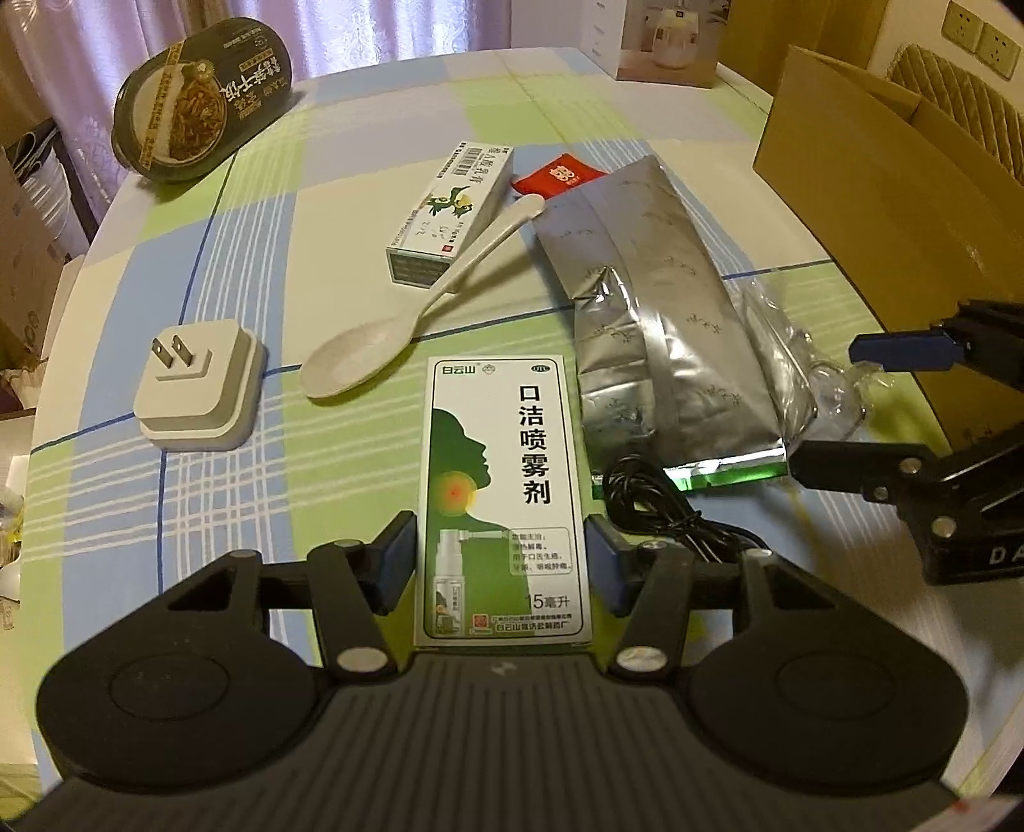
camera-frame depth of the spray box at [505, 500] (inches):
5.9
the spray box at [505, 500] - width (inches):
2.0
